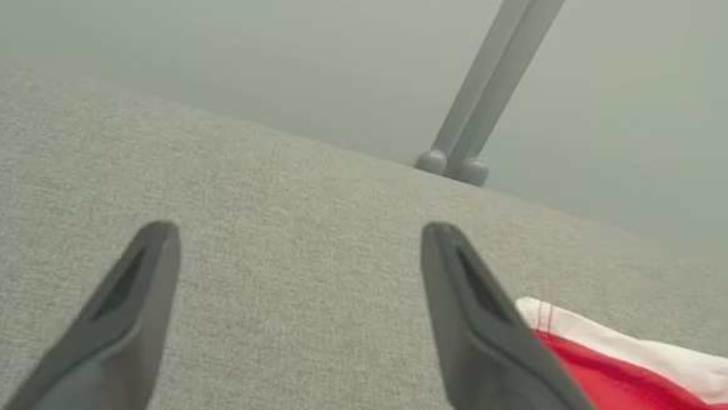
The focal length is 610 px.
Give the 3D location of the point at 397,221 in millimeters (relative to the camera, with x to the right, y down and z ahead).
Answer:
(20, 10, 372)

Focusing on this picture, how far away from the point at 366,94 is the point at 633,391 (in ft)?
1.644

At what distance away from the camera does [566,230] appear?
1.459 ft

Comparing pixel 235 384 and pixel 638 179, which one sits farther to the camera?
pixel 638 179

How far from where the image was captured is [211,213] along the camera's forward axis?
0.312 m

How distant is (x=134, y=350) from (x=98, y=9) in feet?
2.074

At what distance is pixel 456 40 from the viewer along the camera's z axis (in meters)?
0.708

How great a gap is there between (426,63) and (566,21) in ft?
0.525

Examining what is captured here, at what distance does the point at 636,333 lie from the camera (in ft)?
1.182

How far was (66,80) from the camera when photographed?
384 millimetres

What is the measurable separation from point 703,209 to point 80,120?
838 mm

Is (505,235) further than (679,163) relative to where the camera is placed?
No

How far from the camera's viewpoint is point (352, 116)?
0.742m

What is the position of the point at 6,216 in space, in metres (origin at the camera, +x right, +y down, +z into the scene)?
(-0.156, 0.005, 0.253)

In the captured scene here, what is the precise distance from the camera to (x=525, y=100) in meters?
0.768

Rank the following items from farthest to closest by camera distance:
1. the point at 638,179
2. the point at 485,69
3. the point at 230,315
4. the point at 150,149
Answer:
the point at 638,179 > the point at 485,69 > the point at 150,149 > the point at 230,315

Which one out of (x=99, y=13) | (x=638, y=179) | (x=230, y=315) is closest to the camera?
(x=230, y=315)

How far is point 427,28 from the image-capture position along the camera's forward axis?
2.282 feet

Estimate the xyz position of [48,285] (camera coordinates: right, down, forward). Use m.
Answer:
(-0.125, 0.032, 0.231)

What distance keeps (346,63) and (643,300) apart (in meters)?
0.420

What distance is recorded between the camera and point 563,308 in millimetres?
356

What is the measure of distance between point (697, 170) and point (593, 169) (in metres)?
0.141

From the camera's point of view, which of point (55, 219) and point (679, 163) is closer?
point (55, 219)
